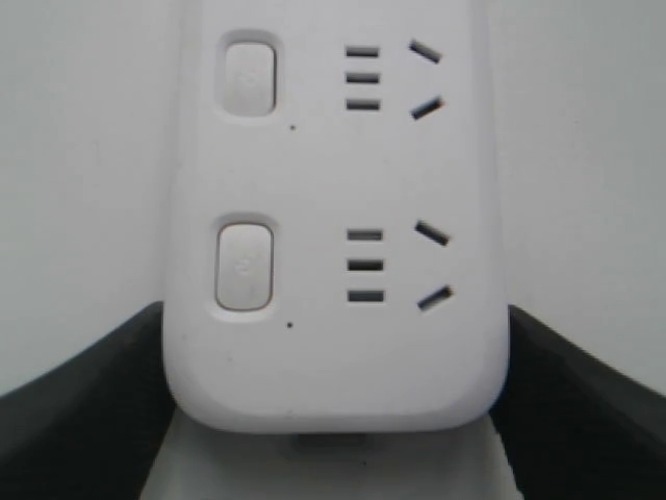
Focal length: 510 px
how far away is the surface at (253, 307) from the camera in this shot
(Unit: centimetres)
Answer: ~9.3 cm
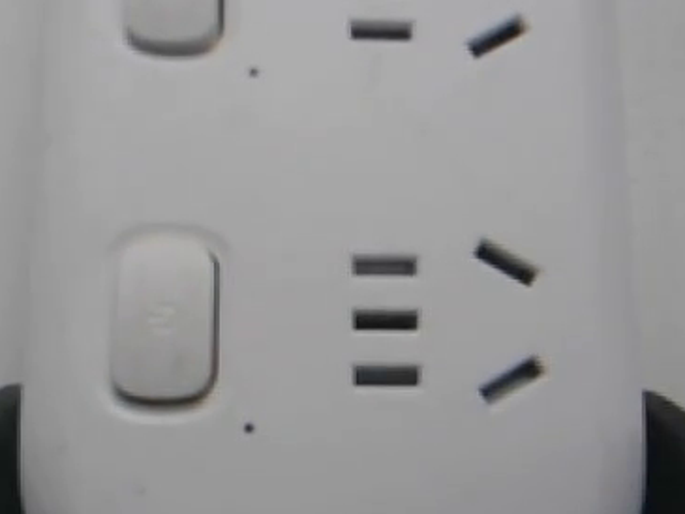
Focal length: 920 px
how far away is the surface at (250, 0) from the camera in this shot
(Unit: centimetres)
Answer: ~10.3 cm
